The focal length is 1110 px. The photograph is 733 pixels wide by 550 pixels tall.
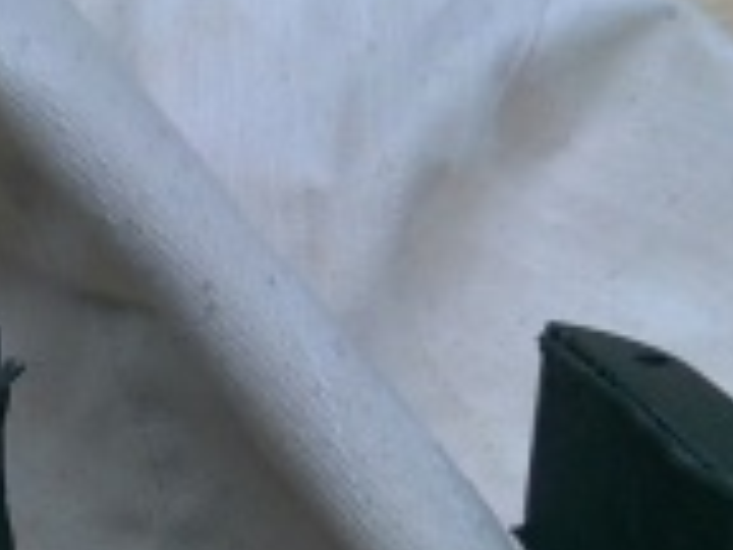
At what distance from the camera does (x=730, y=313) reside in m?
0.202

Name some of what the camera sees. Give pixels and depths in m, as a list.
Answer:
- cap [501, 119]: 0.212 m

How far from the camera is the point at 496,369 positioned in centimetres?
19.2

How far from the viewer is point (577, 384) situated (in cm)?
9.8

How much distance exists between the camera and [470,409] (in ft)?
0.615

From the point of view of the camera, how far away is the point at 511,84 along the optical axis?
0.213m

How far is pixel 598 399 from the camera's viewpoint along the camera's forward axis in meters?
0.094

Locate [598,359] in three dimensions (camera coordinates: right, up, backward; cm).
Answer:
(1.9, -0.7, -9.8)

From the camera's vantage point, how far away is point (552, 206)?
0.689 ft

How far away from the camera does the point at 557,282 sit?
0.664ft

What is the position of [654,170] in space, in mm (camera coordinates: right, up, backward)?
(50, 18, -215)
